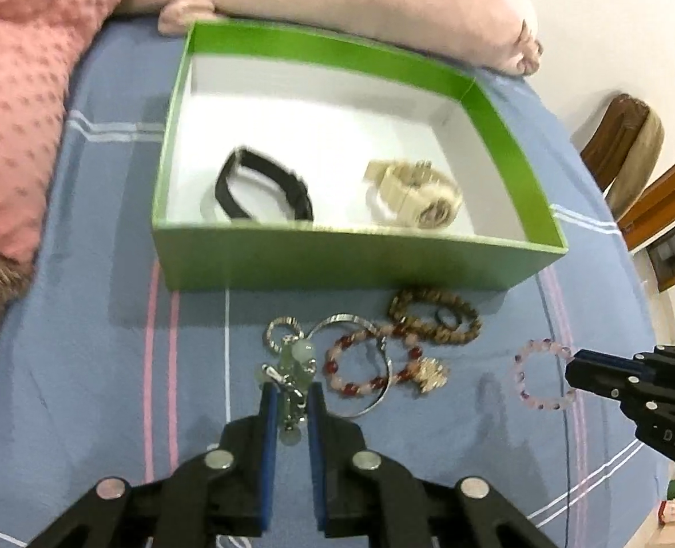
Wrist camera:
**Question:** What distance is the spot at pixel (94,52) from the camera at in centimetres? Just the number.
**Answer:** 25.5

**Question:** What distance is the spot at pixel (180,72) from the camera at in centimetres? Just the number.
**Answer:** 17.6

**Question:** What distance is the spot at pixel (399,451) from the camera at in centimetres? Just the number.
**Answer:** 19.6

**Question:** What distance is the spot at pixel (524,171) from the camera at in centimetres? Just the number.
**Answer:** 26.5

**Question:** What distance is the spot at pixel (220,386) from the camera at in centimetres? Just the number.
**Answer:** 17.9

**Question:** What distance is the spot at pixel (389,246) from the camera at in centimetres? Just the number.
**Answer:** 18.2

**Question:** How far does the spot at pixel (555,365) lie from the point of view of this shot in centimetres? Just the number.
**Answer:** 27.6

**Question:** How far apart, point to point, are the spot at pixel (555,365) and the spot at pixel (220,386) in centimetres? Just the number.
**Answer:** 28.8

